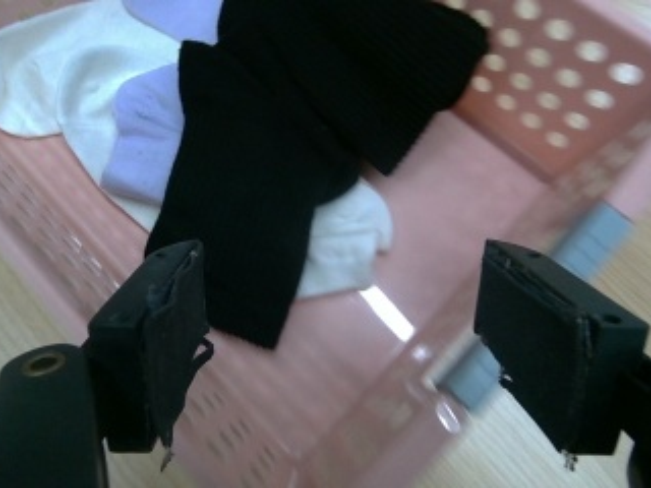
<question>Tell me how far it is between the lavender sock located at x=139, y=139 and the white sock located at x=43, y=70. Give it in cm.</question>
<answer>About 8.3 centimetres apart.</answer>
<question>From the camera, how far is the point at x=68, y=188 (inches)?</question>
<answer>About 8.9 inches from the camera.</answer>
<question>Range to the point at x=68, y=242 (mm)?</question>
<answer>Estimated at 193 millimetres.</answer>
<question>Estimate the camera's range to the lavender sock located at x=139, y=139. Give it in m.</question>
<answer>0.215 metres.</answer>
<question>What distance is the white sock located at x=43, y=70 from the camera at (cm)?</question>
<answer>Maybe 23.8 centimetres.</answer>
